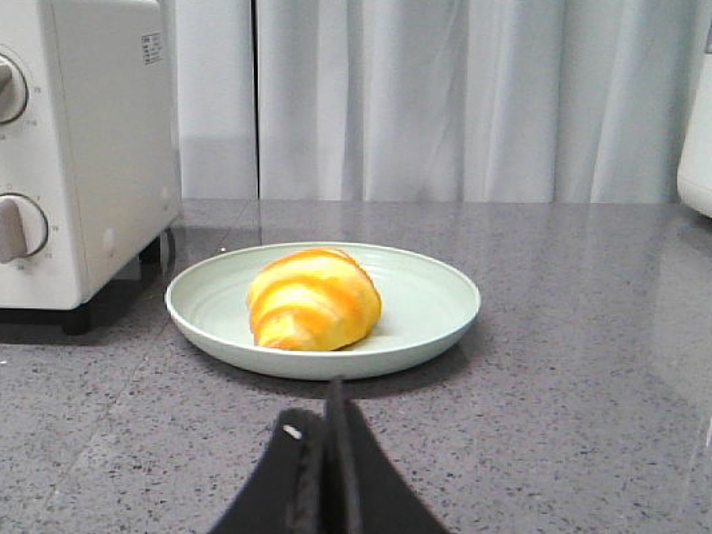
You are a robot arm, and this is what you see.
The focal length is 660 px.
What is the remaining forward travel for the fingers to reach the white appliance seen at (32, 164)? 254mm.
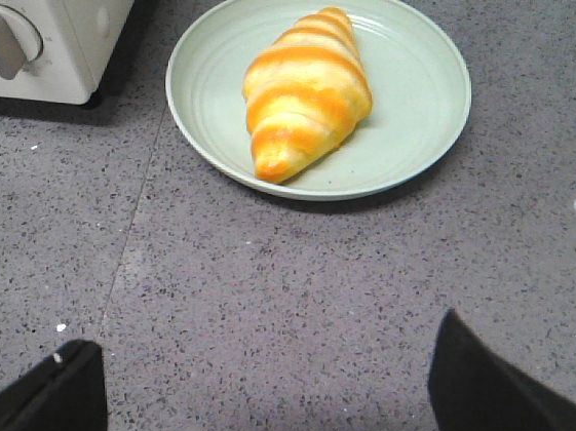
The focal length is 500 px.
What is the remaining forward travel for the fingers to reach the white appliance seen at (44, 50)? 204mm.
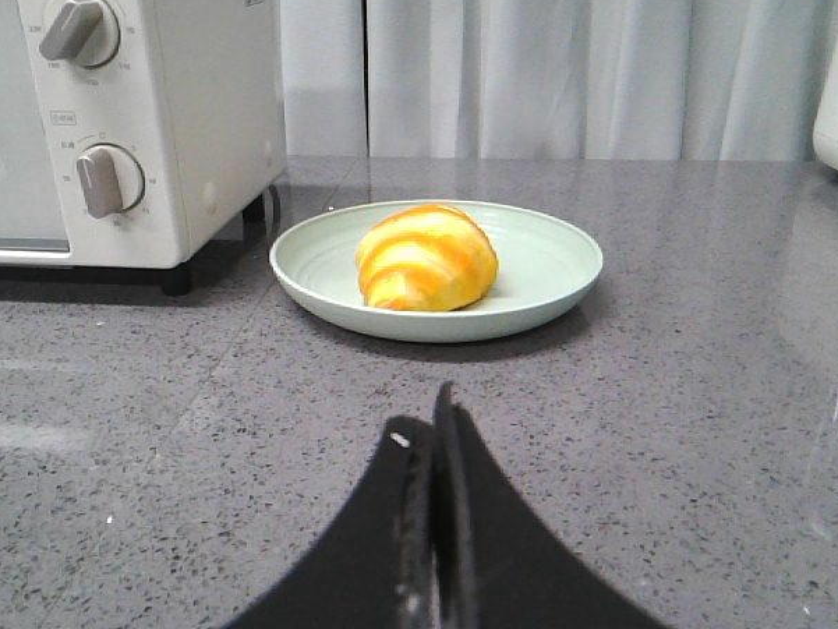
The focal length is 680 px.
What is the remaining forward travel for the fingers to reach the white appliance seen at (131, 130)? 255mm.
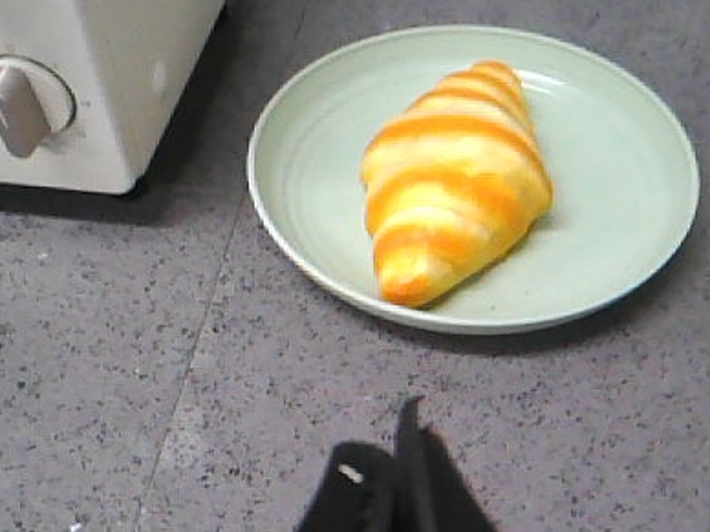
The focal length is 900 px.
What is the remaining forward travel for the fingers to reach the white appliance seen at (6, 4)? 225mm.
